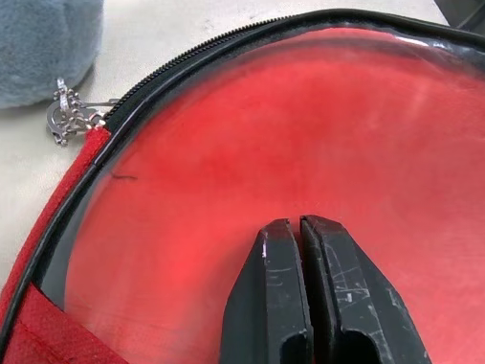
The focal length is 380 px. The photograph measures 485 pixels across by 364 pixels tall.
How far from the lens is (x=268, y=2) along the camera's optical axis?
0.187m

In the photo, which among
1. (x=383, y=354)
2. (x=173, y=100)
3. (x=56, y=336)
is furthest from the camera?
(x=173, y=100)

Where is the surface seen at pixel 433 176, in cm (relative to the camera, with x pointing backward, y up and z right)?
(-11.3, 0.2, 5.9)

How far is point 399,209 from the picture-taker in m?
0.108

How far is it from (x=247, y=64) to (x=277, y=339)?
0.322ft

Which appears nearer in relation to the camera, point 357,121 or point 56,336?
point 56,336

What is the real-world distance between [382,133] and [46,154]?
115 millimetres

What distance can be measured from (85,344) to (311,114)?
92 millimetres

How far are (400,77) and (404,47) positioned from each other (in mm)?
15

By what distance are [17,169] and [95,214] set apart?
0.050 m

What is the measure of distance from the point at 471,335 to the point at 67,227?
107 millimetres

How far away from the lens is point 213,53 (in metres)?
0.129

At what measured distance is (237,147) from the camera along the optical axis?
12.0 centimetres

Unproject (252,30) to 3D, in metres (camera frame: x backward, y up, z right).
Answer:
(-0.134, 0.054, 0.004)

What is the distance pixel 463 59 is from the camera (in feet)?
0.443

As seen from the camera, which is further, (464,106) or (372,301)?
(464,106)

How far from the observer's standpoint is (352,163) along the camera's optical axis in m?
0.116

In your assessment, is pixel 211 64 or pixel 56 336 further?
pixel 211 64

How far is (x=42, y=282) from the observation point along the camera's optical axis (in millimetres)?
92

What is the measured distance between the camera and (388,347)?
57 mm

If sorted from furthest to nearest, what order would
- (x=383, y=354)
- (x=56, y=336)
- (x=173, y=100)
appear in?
(x=173, y=100) > (x=56, y=336) > (x=383, y=354)

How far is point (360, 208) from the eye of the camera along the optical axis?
0.109 m

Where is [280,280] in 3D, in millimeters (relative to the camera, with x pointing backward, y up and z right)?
(-68, -18, 7)
